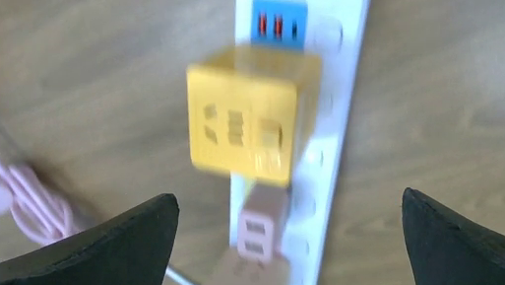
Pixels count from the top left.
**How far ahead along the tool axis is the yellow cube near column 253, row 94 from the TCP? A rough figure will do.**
Roughly 0.06 meters.

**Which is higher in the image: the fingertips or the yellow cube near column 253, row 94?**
In the image, the yellow cube near column 253, row 94 appears higher than the fingertips.

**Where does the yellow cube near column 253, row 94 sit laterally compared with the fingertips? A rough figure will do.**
It comes to 0.02 meters left.

